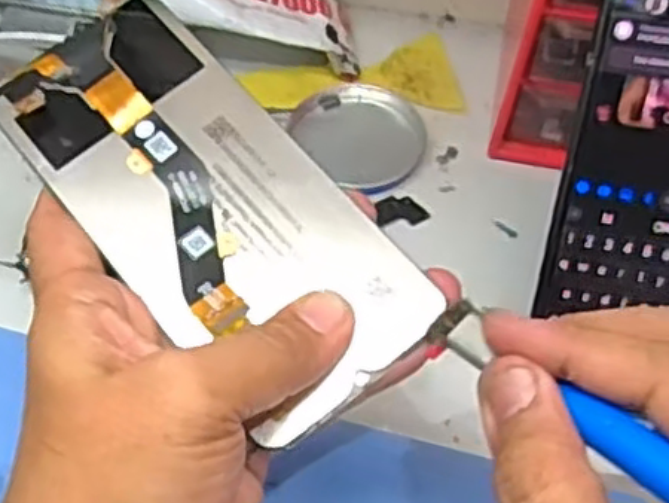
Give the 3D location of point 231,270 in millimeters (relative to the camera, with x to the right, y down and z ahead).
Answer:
(-32, 6, 283)

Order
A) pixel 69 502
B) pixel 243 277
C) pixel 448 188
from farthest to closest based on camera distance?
pixel 448 188, pixel 243 277, pixel 69 502

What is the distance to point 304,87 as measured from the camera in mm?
474

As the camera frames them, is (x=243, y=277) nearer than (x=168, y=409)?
No

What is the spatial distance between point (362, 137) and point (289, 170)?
15.7cm

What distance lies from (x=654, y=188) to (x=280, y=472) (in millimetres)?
173

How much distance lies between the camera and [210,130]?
0.997ft

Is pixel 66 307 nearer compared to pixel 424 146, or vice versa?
pixel 66 307

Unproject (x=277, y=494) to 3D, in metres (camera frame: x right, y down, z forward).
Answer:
(-0.021, 0.089, 0.335)

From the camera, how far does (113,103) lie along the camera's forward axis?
1.008 ft

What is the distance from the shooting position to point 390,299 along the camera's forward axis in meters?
0.28

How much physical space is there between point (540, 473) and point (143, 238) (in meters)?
0.14

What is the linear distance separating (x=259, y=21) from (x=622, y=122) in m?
0.18

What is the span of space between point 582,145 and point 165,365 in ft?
0.67

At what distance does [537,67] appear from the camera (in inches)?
16.86

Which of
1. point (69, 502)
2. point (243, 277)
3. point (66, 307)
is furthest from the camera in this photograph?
point (243, 277)

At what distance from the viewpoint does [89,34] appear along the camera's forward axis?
31.9 centimetres

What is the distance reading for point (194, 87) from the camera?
0.31 m

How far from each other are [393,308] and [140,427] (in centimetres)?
9.3

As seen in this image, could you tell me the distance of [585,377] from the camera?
228 millimetres

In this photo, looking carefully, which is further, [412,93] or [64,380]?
[412,93]

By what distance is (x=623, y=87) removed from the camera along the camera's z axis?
35.9 cm

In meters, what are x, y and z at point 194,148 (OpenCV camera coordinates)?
(-0.046, -0.033, 0.300)
